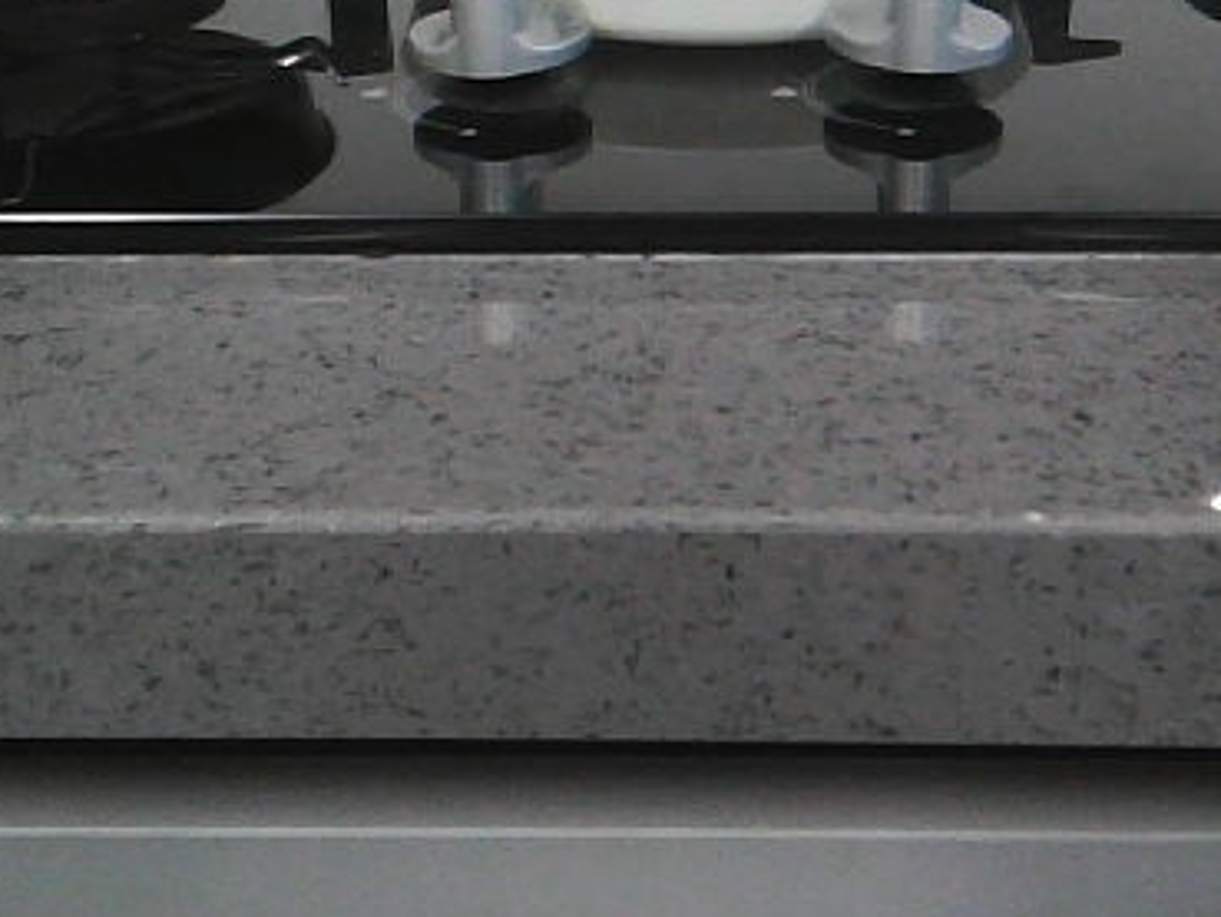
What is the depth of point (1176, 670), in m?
0.241
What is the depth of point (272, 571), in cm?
23.7
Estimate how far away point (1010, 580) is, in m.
0.236
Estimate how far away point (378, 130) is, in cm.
85.4
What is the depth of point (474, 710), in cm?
24.6
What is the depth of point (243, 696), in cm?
24.6
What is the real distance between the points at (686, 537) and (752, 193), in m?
0.637
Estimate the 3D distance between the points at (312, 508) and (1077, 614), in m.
0.112
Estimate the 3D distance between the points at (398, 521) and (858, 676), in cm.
7.2
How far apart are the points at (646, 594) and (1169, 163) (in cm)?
67.1
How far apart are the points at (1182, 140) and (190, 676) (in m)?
0.697
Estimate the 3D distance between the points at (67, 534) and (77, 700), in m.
0.030
